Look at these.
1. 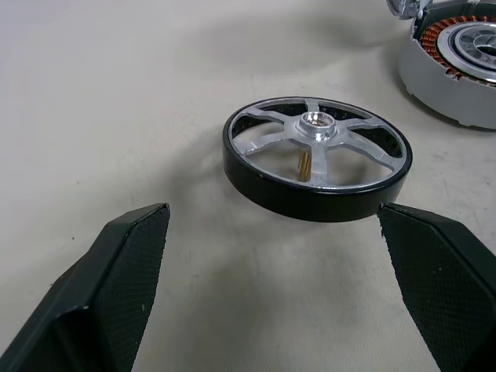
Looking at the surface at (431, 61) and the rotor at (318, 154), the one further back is the surface at (431, 61).
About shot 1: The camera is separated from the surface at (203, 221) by 5.6 inches.
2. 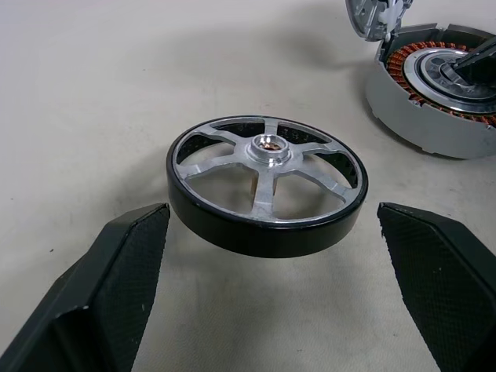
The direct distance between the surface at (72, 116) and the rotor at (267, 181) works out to 5.3 inches.
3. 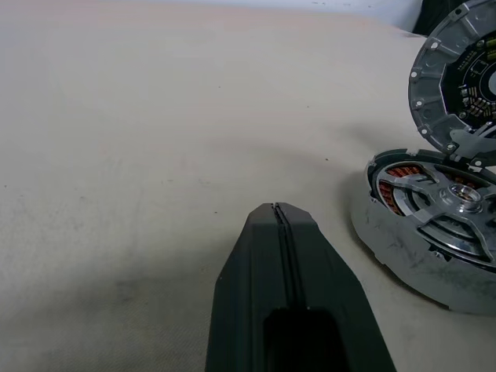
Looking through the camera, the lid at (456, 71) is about 6.0 inches away.
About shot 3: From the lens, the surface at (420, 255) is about 5.0 inches away.
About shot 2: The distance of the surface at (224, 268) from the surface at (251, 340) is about 1.1 inches.
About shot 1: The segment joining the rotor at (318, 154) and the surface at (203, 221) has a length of 2.3 inches.
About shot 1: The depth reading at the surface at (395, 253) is 3.6 inches.
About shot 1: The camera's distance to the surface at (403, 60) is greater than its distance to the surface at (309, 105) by 1.1 inches.
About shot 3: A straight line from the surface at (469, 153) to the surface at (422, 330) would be 3.8 inches long.
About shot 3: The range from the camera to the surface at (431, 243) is 4.9 inches.
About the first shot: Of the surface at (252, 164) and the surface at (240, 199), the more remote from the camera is the surface at (240, 199).
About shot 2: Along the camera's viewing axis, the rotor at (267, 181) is 4.5 inches out.
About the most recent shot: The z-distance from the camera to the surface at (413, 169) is 6.6 inches.
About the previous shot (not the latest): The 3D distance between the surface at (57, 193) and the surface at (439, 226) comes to 6.1 inches.
